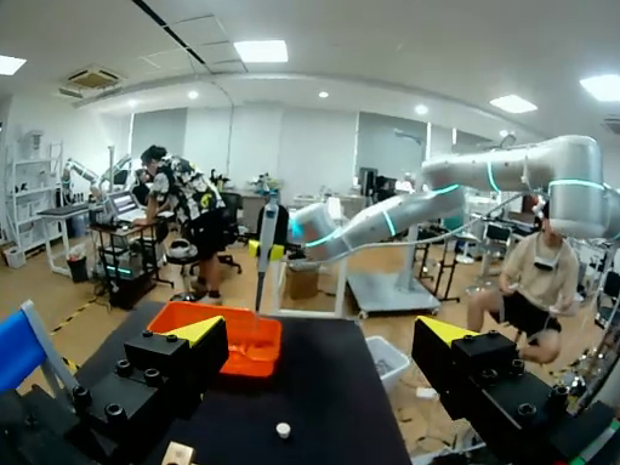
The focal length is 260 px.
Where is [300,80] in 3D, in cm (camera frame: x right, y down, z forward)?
(-15.6, -223.2, 332.9)

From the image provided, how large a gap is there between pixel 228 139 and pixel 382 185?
326.8 centimetres

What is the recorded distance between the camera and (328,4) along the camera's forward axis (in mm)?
1508

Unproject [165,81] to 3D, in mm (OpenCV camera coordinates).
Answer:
(-2330, -2373, 3119)

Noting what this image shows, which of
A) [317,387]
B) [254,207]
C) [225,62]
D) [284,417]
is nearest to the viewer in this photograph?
[284,417]

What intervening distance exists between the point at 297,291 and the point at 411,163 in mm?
4285

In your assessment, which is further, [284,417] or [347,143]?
[347,143]

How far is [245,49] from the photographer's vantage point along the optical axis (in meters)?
2.358

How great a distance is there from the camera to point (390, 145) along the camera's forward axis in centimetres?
516.0

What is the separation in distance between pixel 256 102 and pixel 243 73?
1.570 metres

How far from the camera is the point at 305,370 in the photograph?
1.705 feet

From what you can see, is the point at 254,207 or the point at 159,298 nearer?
the point at 159,298

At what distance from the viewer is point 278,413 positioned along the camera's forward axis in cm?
39.3

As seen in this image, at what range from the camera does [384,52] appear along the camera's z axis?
7.745 ft

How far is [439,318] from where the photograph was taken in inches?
80.73

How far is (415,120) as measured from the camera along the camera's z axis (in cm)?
504.3

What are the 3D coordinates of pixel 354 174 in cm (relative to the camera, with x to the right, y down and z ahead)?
(93.6, -121.5, 523.7)

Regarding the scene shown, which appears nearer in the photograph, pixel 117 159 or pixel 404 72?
pixel 404 72

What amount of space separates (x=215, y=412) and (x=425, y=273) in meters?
3.152

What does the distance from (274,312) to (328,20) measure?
2.669m

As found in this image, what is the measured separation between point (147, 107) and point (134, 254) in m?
3.967

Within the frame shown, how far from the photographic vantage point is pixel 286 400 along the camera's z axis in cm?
42.9

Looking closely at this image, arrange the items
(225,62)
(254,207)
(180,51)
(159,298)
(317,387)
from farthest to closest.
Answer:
(254,207) → (225,62) → (180,51) → (159,298) → (317,387)
